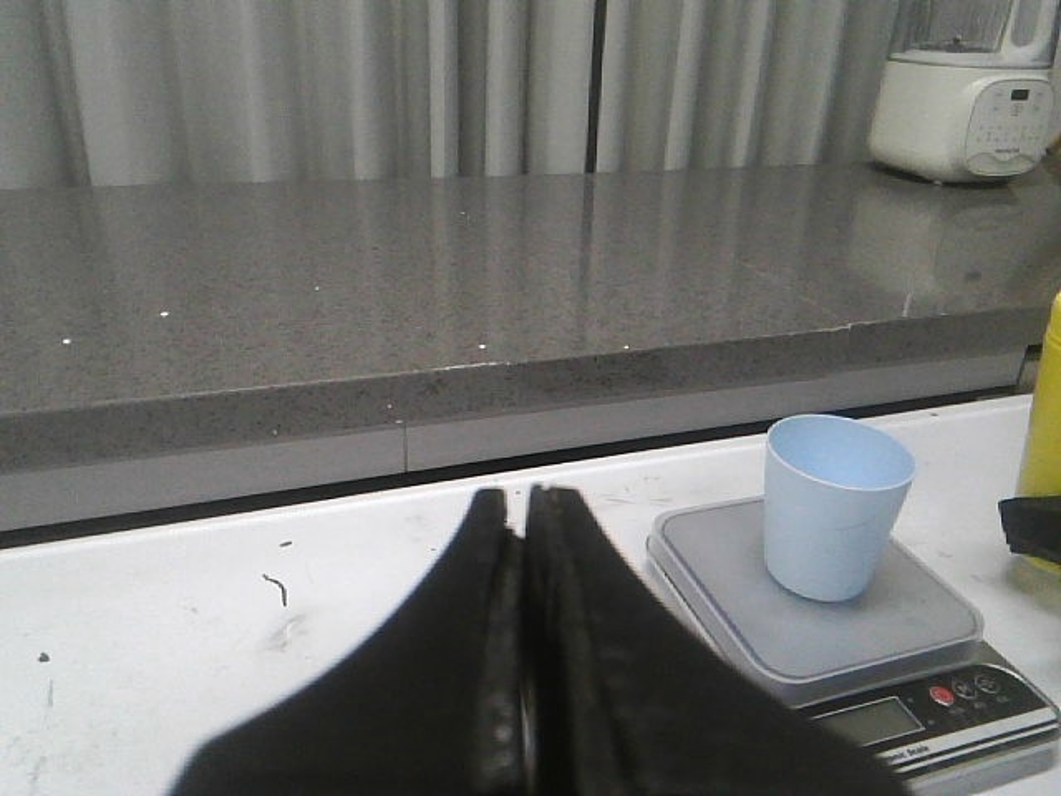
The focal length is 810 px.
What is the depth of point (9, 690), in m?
0.428
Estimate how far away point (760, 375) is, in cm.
67.0
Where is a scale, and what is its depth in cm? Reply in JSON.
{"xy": [892, 667], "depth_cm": 42.1}
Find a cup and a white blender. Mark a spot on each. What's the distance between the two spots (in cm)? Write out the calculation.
Cup: pixel (867, 473), depth ≈ 45.4 cm
White blender: pixel (964, 111), depth ≈ 112.6 cm
Difference in the image plane ≈ 57.4 cm
Depth difference = 112.6 - 45.4 = 67.2 cm
Distance = √(difference in the image plane² + depth difference²) = √(57.4² + 67.2²) = 88.4 cm
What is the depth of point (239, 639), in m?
0.468
